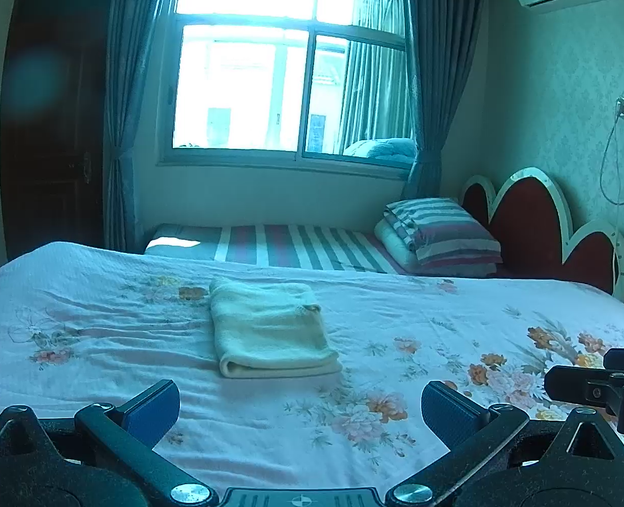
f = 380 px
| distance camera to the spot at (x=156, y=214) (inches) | 87.9 |
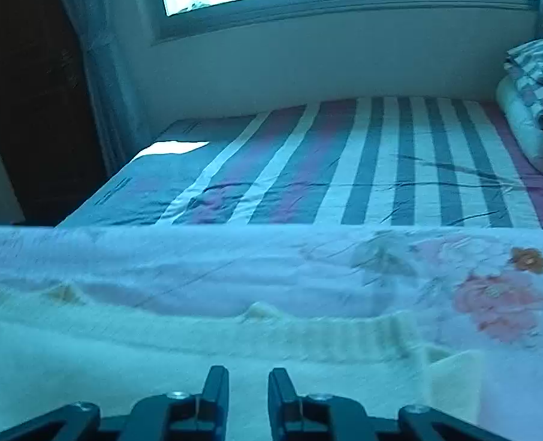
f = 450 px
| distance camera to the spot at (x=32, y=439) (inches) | 2.7 |
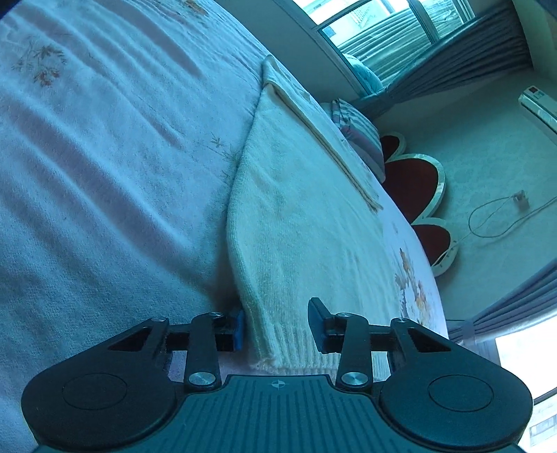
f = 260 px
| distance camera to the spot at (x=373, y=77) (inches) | 79.9 |
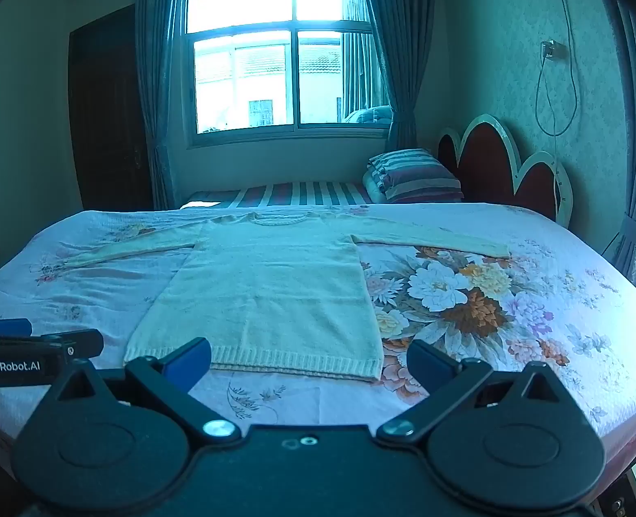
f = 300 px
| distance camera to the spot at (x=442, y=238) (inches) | 28.1 |
